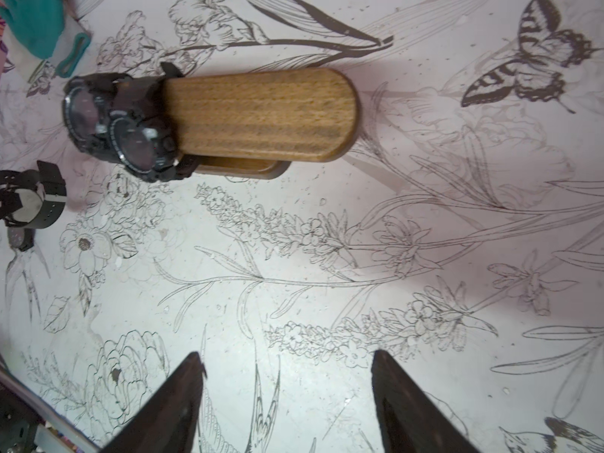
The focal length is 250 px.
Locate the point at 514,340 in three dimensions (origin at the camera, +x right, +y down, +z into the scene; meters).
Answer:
(0.140, 0.070, 0.179)

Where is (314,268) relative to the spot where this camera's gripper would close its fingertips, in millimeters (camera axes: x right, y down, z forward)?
(15, -16, 126)

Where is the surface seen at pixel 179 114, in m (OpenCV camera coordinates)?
(-0.087, -0.074, 0.174)

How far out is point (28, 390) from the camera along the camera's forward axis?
30.9cm

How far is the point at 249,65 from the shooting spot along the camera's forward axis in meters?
0.264

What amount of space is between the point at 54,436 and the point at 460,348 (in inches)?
17.38

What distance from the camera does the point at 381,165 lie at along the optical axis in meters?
0.215

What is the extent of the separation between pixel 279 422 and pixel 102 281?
0.821 feet

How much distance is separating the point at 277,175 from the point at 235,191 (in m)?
0.048

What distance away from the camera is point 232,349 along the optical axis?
23.5 centimetres

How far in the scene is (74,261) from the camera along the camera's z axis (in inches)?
12.17

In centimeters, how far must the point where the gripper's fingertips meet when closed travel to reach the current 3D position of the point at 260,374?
15.2

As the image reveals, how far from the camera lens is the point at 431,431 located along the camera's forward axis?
2.50 inches

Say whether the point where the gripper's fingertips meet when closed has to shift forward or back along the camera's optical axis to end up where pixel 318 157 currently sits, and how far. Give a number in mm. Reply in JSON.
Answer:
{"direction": "forward", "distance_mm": 57}

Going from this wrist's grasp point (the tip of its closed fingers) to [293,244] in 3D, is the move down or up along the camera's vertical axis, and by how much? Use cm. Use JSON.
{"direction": "up", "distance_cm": 3.4}

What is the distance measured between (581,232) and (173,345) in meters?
0.338

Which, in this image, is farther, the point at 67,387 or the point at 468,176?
the point at 67,387

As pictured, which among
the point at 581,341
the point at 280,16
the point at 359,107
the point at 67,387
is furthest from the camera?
the point at 67,387

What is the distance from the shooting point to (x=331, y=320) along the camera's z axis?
0.213 metres

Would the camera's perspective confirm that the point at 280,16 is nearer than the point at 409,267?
No

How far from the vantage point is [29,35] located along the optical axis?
1.198ft

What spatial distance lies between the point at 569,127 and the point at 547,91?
0.028 meters

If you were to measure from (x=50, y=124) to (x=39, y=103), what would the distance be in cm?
5.2

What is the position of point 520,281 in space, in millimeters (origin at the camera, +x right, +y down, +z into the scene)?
(146, 35, 182)

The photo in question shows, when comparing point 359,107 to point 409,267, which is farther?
point 409,267

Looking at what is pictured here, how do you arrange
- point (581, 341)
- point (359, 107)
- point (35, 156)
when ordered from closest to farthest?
point (359, 107) < point (581, 341) < point (35, 156)

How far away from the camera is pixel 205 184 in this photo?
0.264 meters
